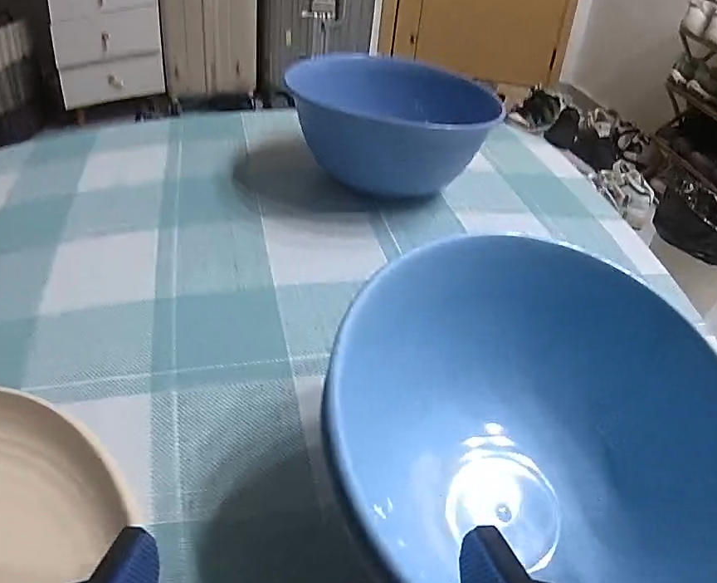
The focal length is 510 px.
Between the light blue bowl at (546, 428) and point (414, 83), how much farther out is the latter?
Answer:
Around 22.6cm, I think.
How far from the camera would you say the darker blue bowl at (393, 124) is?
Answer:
The depth is 30.8cm.
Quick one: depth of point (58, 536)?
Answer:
Somewhere near 15.7cm.
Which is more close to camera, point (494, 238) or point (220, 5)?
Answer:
It's point (494, 238).
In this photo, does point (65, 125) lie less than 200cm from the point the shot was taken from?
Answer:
Yep.
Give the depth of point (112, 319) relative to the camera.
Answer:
Maybe 27.2cm.
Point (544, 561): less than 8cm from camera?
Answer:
Nope.
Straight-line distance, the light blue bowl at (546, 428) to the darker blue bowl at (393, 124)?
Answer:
Close to 20.0cm.
